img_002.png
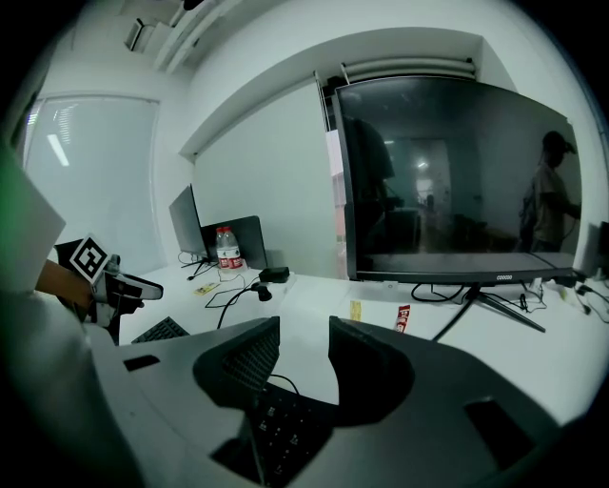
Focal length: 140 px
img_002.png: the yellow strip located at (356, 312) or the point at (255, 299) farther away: point at (255, 299)
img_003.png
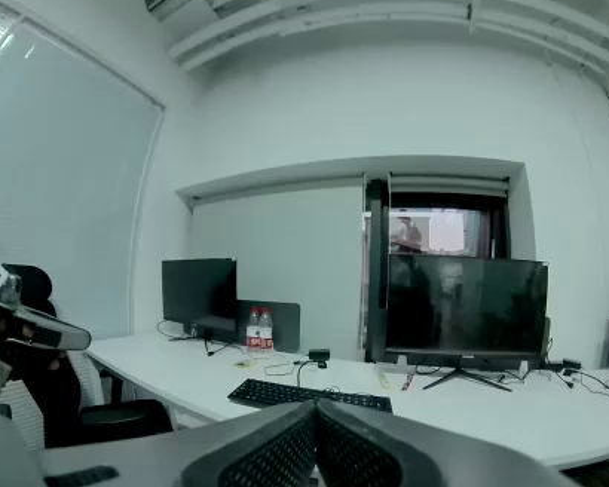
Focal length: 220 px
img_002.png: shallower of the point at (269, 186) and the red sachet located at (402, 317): red sachet located at (402, 317)
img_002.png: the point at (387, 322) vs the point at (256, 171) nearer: point at (387, 322)
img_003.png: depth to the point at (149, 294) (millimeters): 1301
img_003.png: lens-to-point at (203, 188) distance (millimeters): 1535
